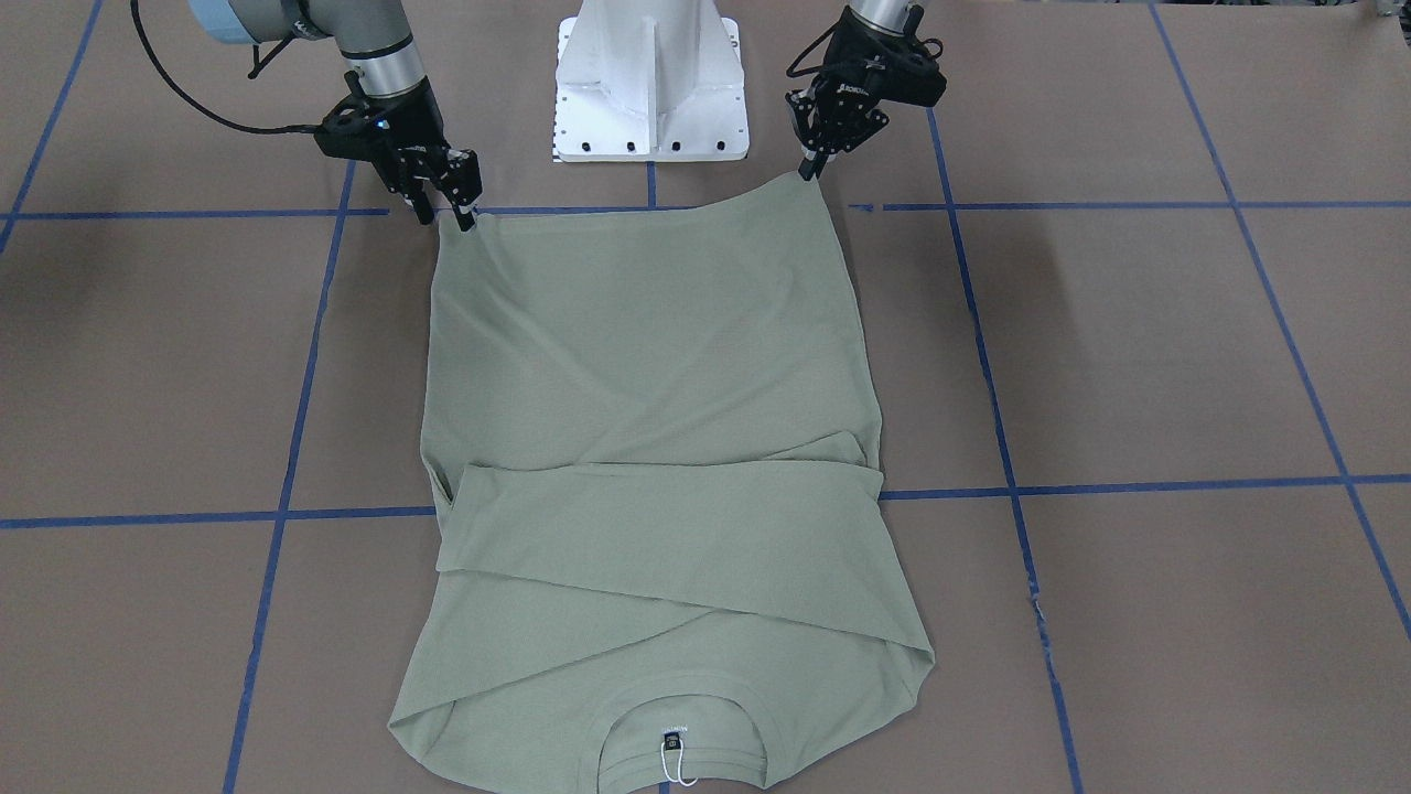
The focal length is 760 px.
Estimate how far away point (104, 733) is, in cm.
71.7
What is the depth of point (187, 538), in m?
0.79
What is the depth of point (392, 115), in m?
0.80
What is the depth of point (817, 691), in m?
0.75
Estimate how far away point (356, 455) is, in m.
0.84
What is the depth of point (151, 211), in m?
0.96
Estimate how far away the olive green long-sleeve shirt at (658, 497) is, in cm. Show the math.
Endpoints: (437, 497), (878, 497)
Physical span ≈ 47.0 cm
Span in pixels = 878 - 437 = 441 px
Distance from the camera = focal length * physical span / span in pixels = 760 * 47.0 / 441 = 81.0 cm
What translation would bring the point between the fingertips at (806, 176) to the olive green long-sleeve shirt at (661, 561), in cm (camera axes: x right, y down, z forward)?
-16.4, 43.3, -9.7
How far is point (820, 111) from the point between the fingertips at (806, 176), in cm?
8.8
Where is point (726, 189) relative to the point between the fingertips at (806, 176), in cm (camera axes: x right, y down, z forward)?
-9.1, -1.9, 11.9
